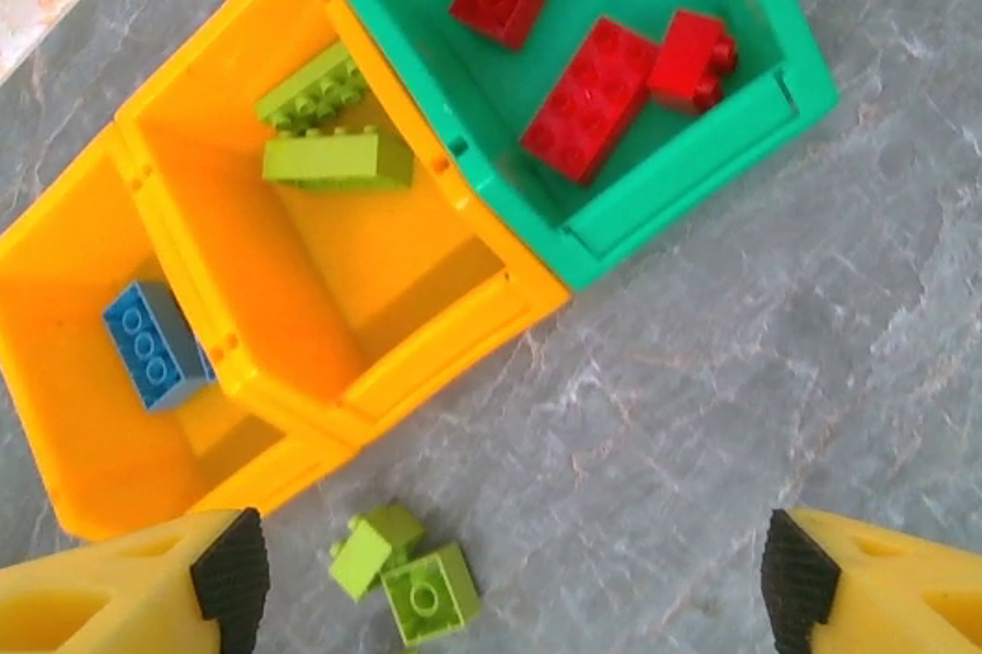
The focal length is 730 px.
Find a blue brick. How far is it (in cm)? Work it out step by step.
Location: (151, 344)
Endpoints: (127, 287), (184, 400)
Size in pixels = sqrt((184 - 127)^2 + (400 - 287)^2) = 127 px
Actual size ≈ 6.9 cm
Depth = focal length * actual size / size in pixels = 730 * 6.9 / 127 = 39.7 cm
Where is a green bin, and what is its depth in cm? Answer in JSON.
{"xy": [754, 108], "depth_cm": 25.6}
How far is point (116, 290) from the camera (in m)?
0.406
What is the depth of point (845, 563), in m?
0.073
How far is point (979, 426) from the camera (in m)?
0.261
